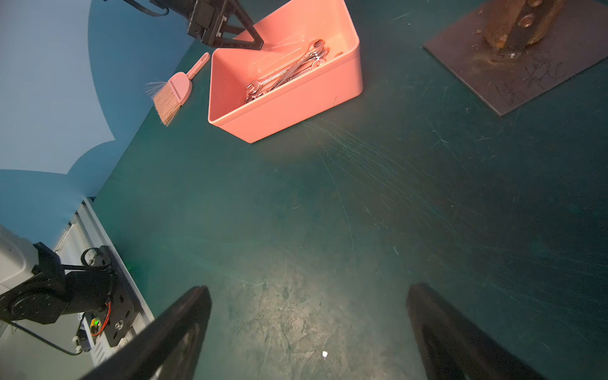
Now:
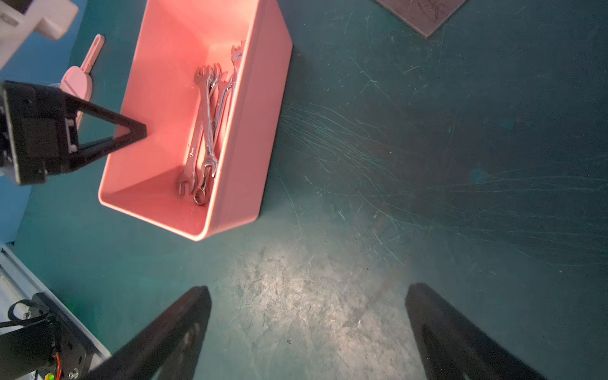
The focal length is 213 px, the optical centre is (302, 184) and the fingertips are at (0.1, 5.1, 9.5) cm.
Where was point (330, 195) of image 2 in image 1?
[387, 230]
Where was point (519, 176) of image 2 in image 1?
[580, 259]
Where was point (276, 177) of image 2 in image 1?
[338, 202]
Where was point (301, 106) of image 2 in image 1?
[372, 147]
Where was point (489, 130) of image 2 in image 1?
[554, 210]
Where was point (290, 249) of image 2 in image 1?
[341, 269]
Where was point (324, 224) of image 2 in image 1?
[377, 254]
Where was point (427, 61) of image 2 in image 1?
[498, 136]
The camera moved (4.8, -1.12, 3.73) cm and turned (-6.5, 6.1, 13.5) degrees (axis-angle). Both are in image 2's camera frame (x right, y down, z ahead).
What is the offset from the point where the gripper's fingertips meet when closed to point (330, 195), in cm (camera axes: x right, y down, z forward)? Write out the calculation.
Match in image 1: (387, 230)
Lens distortion: small
Without the rotation = (387, 230) rotated by (6.5, -6.1, -13.5) degrees = (366, 187)
Shift in x = 366 − 330 = 36 px
Pixels from centre = 366 − 302 = 64 px
Depth = (focal length × move right − pixels from centre × move ahead) ÷ shift = (213 × 4.8 − 64 × 3.73) ÷ 36 = (1022.4 − 238.72) ÷ 36 = 783.68 ÷ 36 = 21.8 cm
Right of the camera = (x − centre x) × depth ÷ focal length = (330 − 302) × 21.8 ÷ 213 = 2.9 cm
Down from the camera = (y − centre y) × depth ÷ focal length = (195 − 184) × 21.8 ÷ 213 = 1.1 cm
Offset = (right, down, depth) − fingertips = (2.9, 1.1, 21.8) − (0.1, 5.1, 9.5) = (2.8, -4.0, 12.3) cm
Between the fingers? no
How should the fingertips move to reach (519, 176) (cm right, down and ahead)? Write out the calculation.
Match in image 1: (580, 259)
Lens distortion: small
Without the rotation = (580, 259) rotated by (6.5, -6.1, -13.5) degrees = (528, 171)
Shift in x = 528 − 519 = 9 px, too small to triangulate
Estimated depth ≈ 16.8 cm
Right of the camera = (x − centre x) × depth ÷ focal length = (519 − 302) × 16.8 ÷ 213 = 17.1 cm
Down from the camera = (y − centre y) × depth ÷ focal length = (176 − 184) × 16.8 ÷ 213 = -0.6 cm
Offset = (right, down, depth) − fingertips = (17.1, -0.6, 16.8) − (0.1, 5.1, 9.5) = (17.0, -5.7, 7.3) cm
Between the fingers? no
